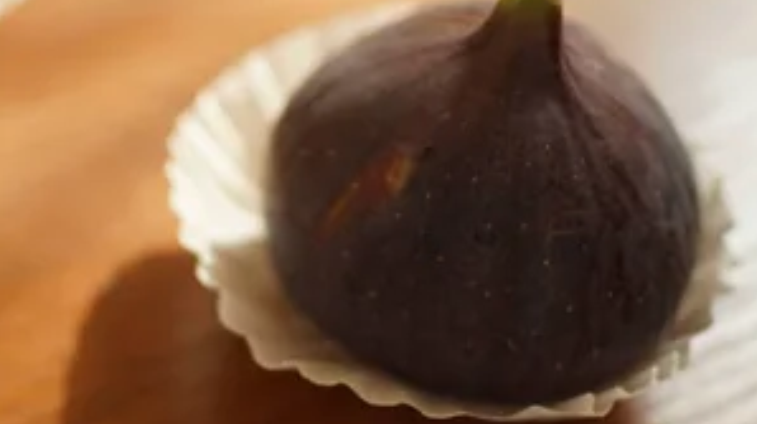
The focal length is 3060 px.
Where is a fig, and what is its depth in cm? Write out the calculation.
Location: (486, 199)
Edge pixels: (323, 62), (659, 346)
Size in pixels = sqrt((659 - 323)**2 + (346 - 62)**2) = 440 px
Real size ~ 4.9 cm
Distance from the camera = focal length * real size / size in pixels = 3060 * 4.9 / 440 = 34.1 cm
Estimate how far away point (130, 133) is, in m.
0.401
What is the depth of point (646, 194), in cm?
34.3
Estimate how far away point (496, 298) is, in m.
0.341
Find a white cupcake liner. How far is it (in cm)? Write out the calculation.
Location: (252, 280)
Edge pixels: (171, 158), (669, 377)
Size in pixels = sqrt((669 - 171)**2 + (377 - 158)**2) = 544 px
Real size ~ 6.6 cm
Distance from the camera = focal length * real size / size in pixels = 3060 * 6.6 / 544 = 37.1 cm
